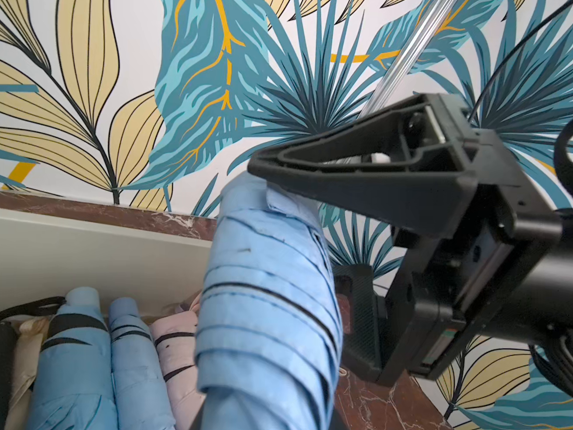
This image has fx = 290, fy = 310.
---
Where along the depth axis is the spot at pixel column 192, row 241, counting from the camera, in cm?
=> 31.7
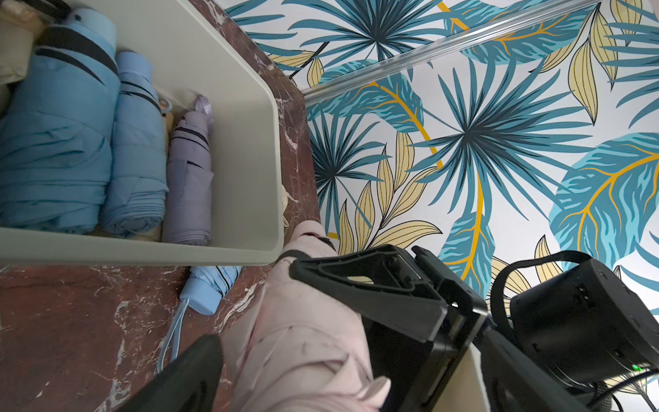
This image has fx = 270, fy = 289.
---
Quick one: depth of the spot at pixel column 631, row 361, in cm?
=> 14.0
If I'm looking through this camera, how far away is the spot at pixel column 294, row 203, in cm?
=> 68.3
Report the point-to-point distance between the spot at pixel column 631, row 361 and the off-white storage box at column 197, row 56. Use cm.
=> 40.9
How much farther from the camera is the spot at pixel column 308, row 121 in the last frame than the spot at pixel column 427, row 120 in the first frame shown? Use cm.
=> 80.6
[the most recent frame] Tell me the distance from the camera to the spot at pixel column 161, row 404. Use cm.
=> 7.2
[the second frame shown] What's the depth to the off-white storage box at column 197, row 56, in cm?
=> 29.0
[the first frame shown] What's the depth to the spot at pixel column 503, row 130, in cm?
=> 64.2
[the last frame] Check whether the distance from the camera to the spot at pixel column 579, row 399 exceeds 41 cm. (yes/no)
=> No.
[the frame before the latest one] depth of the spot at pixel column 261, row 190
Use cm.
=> 12.1
